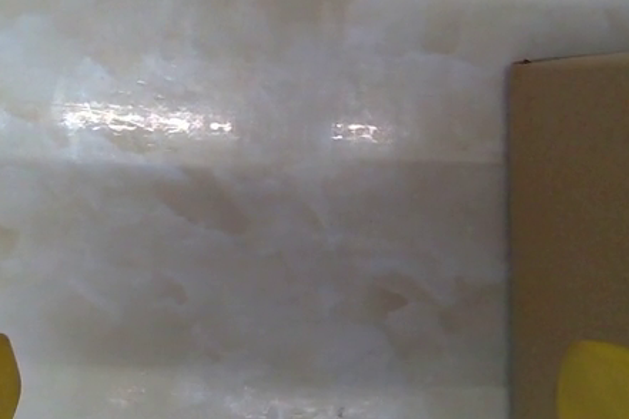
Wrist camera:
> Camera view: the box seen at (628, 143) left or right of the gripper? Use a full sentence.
The box seen at (628, 143) is positioned to the gripper's right.
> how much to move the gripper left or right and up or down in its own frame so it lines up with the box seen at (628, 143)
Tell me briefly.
Shift 6.9 centimeters right and 2.6 centimeters up.
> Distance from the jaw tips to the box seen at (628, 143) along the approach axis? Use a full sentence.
Only counting the approach direction, the box seen at (628, 143) is forward of the fingertip plane by 3.4 centimeters.
